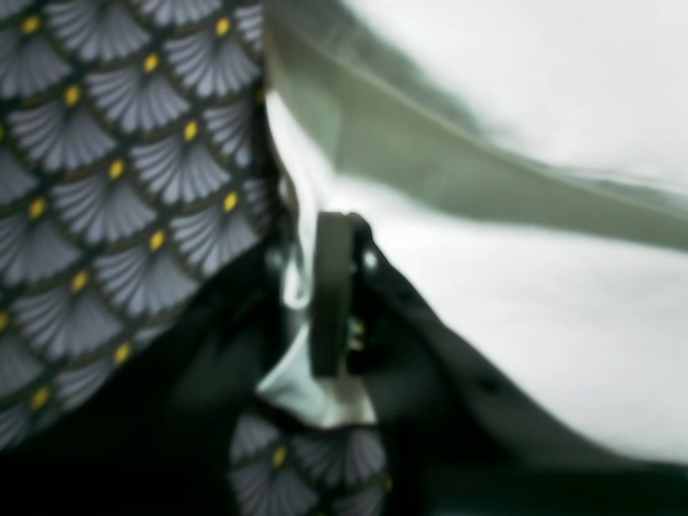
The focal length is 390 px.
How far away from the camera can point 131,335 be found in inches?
4.75

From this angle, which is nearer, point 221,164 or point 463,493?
point 463,493

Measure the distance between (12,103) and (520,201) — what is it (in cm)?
17.2

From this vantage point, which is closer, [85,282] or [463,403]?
[463,403]

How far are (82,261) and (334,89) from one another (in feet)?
0.327

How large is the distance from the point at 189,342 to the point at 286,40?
10.7cm

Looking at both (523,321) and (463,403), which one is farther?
(523,321)

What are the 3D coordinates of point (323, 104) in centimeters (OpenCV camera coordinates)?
(-0.7, -4.9, 12.6)

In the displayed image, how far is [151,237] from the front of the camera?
0.406 ft

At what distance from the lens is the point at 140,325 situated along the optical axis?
0.399 feet

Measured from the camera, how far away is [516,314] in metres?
0.133

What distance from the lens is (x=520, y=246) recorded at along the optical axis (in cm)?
13.5

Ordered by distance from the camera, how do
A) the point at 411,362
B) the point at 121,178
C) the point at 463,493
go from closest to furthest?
the point at 463,493
the point at 411,362
the point at 121,178

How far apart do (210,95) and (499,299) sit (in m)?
0.119

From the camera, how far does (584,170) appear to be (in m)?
0.141

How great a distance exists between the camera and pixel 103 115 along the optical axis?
0.124m

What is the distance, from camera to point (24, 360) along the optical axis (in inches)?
4.52

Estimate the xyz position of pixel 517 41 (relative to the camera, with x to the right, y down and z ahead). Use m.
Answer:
(0.061, -0.076, 0.143)

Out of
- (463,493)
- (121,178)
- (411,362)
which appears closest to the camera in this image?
(463,493)

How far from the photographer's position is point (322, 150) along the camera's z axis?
0.410ft

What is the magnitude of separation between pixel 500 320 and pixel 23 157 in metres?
0.165

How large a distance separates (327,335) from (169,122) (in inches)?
3.52

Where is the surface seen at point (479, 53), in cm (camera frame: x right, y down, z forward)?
(4.6, -7.0, 13.8)
